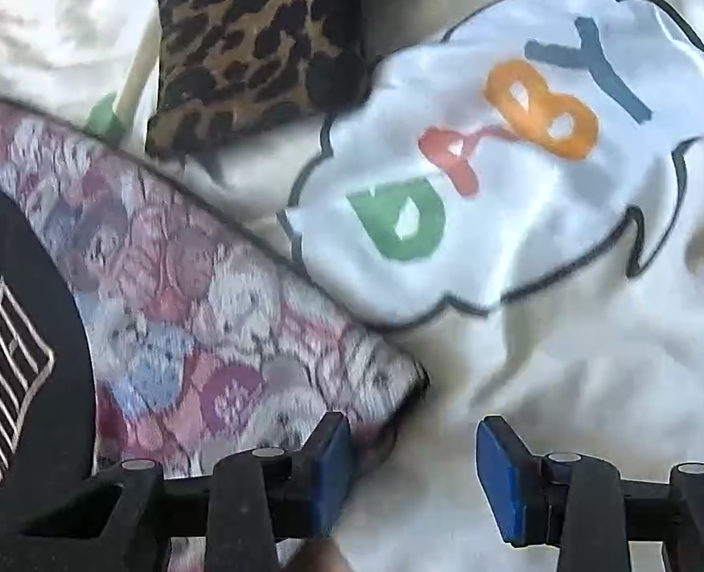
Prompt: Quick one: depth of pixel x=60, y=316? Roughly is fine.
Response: 10 in

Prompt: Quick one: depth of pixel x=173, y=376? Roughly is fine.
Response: 8 in

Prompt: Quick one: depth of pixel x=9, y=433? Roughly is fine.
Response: 9 in

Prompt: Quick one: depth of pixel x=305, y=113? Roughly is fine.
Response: 9 in

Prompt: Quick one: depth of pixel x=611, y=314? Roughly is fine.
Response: 7 in

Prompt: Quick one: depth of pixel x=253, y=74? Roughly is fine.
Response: 9 in

